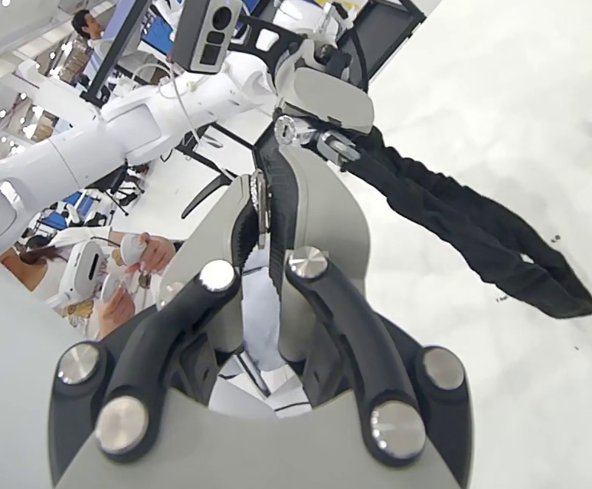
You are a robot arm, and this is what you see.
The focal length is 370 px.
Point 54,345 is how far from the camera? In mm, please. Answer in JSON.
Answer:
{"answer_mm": 385}
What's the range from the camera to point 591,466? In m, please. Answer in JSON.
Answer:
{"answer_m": 0.32}
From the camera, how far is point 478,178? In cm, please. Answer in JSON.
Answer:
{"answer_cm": 47}
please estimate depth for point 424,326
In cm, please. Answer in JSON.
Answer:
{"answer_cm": 47}
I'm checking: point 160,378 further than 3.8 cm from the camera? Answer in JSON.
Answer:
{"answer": true}
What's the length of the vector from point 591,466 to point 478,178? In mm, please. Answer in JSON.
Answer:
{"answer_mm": 306}
